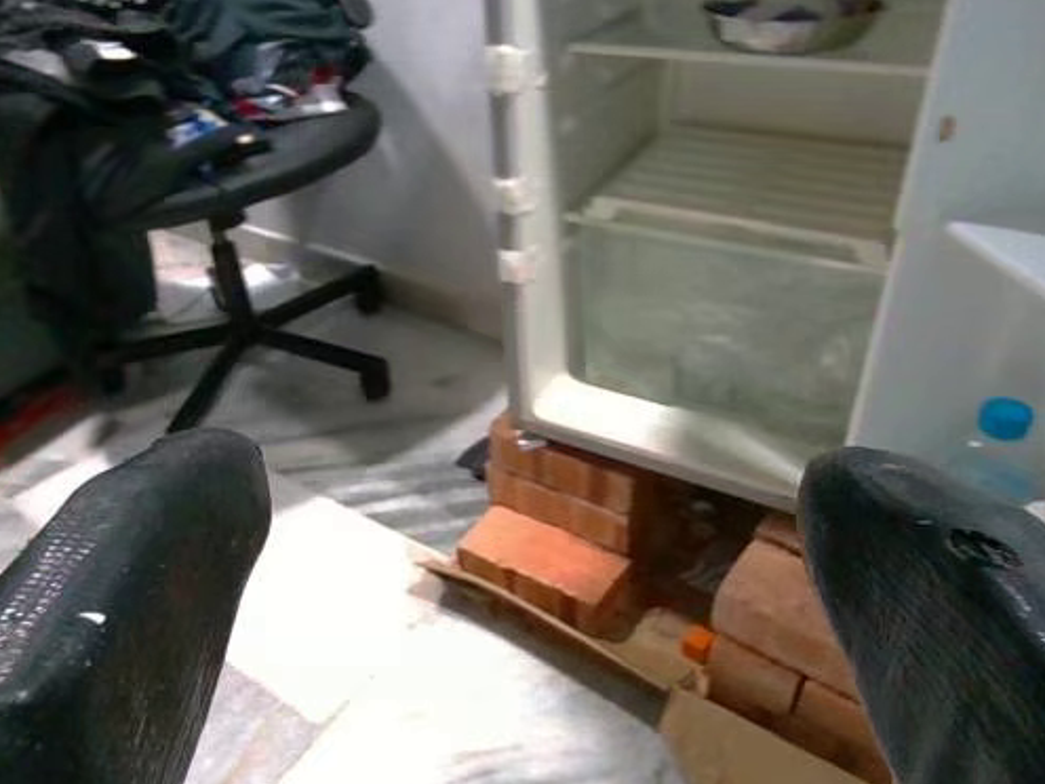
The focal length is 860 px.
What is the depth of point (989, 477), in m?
0.548
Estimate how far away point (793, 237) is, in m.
0.789
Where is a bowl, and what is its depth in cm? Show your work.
Pixel: (795, 15)
Endpoints: (708, 23), (875, 23)
Apparent span = 875 − 708 = 167 px
Actual span ≈ 13.5 cm
Distance from the camera = focal length × actual span ÷ apparent span = 860 × 13.5 ÷ 167 = 69.5 cm
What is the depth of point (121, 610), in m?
0.064
